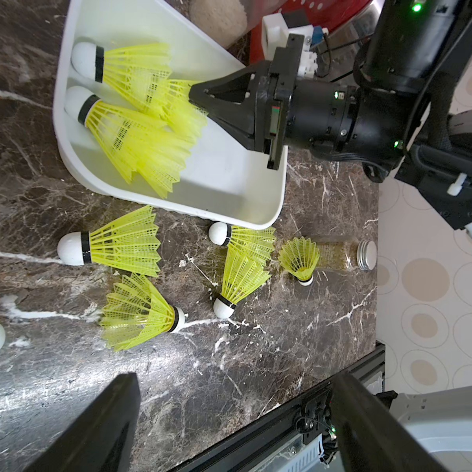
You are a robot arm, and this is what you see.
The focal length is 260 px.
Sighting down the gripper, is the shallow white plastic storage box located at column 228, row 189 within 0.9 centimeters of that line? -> no
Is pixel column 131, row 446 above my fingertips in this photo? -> no
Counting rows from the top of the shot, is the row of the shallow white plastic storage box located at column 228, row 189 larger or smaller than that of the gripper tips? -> smaller
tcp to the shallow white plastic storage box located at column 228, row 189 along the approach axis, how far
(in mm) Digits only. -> 281
